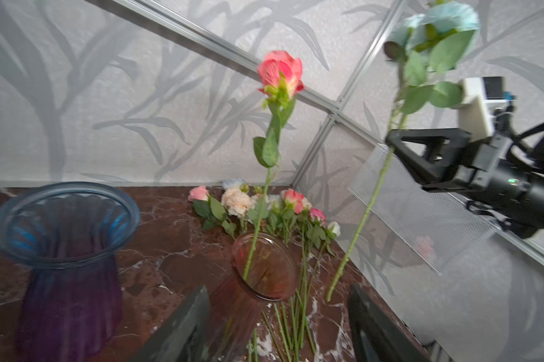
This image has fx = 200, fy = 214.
[request] If someone said the pale blue flower at (441, 18) is to the right of the blue-and-purple vase at (67, 251) in this photo, would they be right?
[reply] Yes.
[request] Tracing a straight line with your finger from the pale blue flower at (441, 18) toward the blue-and-purple vase at (67, 251), do you move right or left?
[reply] Left.
[request] If the photo were a map with north at the top, would the pale blue flower at (441, 18) be south of the blue-and-purple vase at (67, 251)?
[reply] No.
